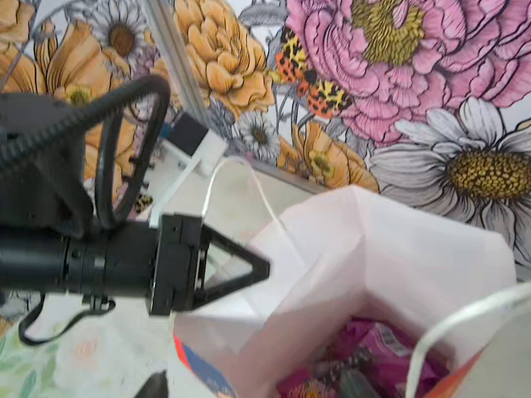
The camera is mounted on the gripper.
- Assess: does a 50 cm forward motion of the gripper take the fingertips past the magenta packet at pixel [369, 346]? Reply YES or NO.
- YES
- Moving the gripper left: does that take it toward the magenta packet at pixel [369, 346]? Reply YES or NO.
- NO
